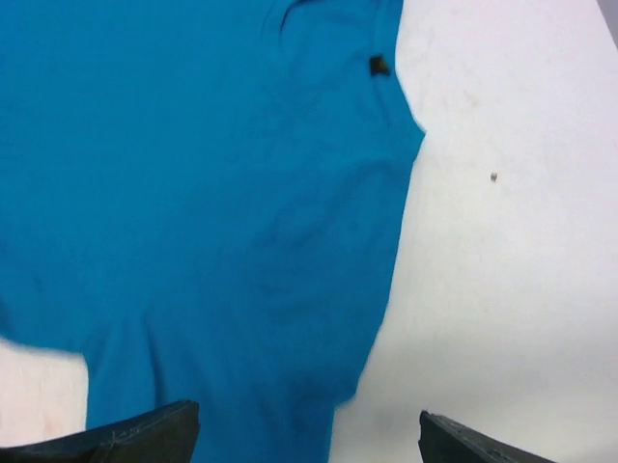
* **farther item, point (525, 143) vs point (291, 190):** point (525, 143)
* **nearer to lens (the small black tag at (379, 66) / point (198, 218)):** point (198, 218)
* **depth reading for point (508, 271) (centimetres):** 27.7
* **farther from camera (point (214, 259) vs point (321, 51)):** point (321, 51)
